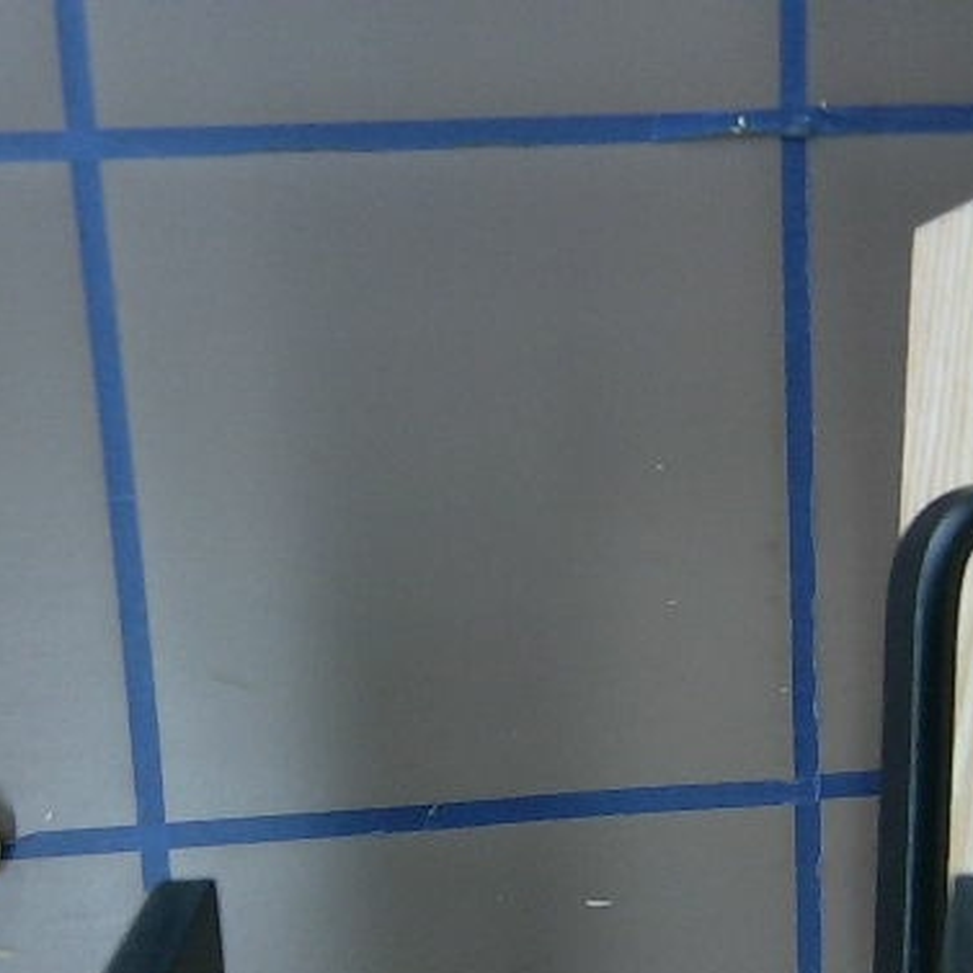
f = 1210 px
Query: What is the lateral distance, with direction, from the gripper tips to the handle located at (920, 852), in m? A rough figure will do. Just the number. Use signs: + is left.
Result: -0.06
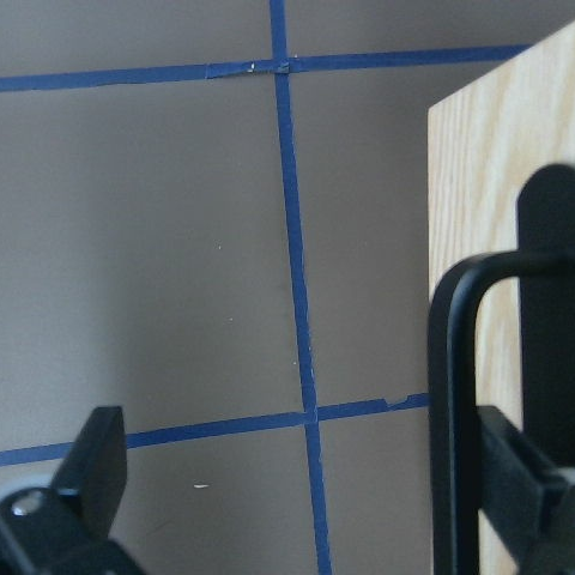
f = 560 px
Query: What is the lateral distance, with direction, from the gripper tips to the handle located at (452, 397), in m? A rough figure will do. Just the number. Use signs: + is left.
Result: -0.04
